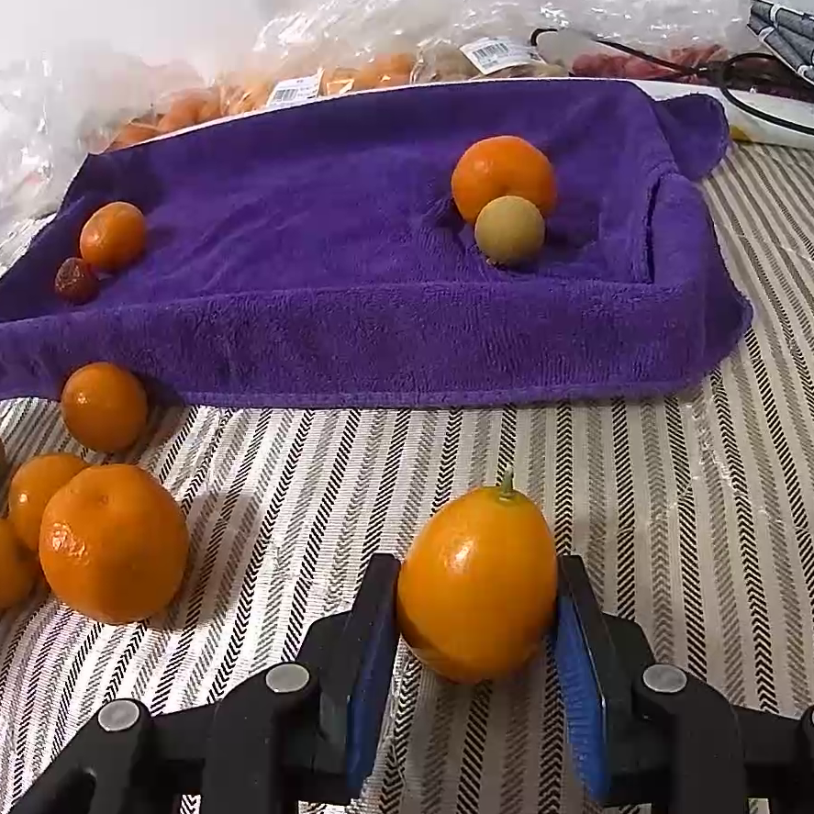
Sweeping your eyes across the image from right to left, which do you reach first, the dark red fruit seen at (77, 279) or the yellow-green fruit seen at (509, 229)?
the yellow-green fruit
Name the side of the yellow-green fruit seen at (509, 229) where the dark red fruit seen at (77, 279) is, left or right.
left
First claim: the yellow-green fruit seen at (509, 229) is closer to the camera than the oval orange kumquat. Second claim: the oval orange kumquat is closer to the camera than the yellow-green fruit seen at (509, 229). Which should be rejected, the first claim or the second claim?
the first claim
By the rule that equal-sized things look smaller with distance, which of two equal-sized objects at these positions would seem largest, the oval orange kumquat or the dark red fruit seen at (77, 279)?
the oval orange kumquat
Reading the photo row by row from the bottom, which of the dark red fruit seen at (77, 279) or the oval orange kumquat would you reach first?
the oval orange kumquat
